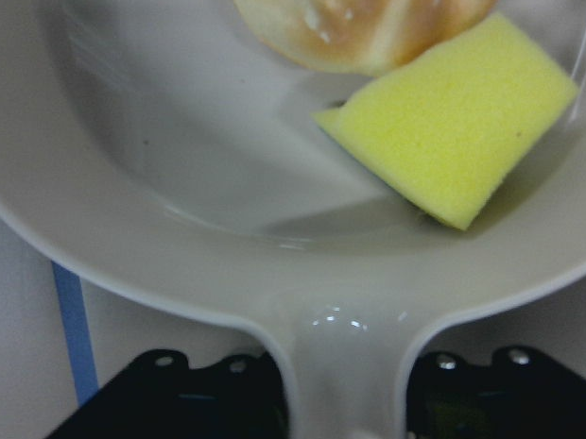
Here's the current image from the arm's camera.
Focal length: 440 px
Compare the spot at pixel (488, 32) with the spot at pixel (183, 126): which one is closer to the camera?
The spot at pixel (488, 32).
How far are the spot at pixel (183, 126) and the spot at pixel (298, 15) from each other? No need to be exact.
6 cm.
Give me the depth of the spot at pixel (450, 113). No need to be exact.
14 cm.
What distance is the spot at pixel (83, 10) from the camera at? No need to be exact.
16 cm.
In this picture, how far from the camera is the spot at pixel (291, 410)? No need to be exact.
10 cm.
